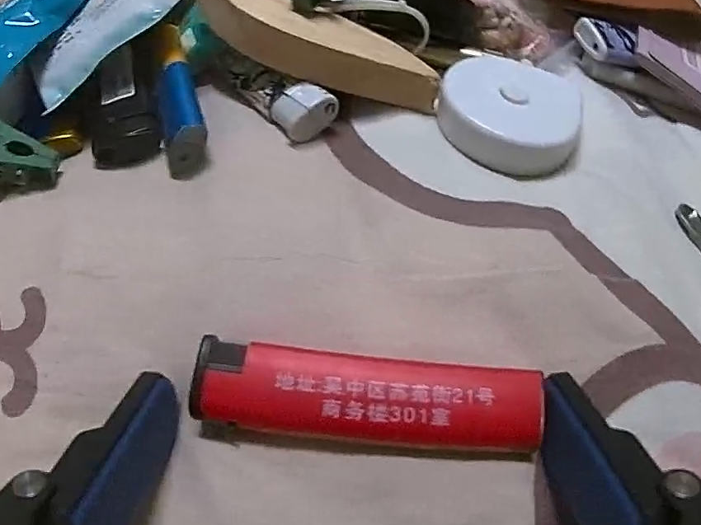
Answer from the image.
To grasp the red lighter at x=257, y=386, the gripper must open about 1.8 cm.
